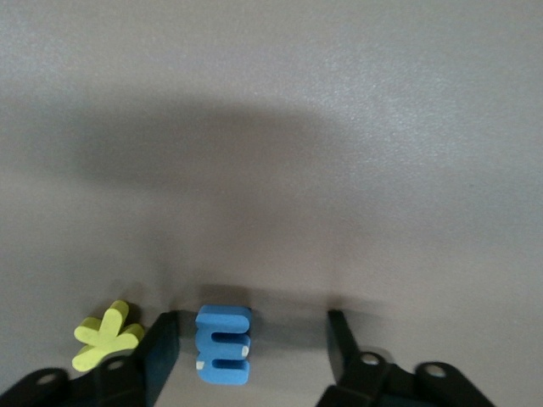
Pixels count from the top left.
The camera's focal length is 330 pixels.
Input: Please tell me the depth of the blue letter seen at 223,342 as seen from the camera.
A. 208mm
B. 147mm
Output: B.
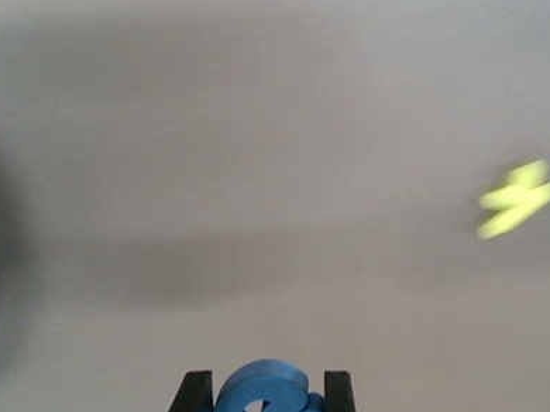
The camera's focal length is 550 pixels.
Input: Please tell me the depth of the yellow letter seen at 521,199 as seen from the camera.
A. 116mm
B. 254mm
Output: B.
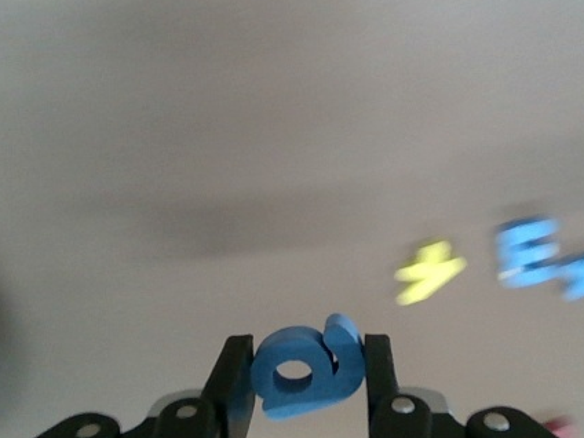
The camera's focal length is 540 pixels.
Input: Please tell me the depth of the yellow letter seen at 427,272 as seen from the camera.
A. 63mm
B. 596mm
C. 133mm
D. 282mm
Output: D.
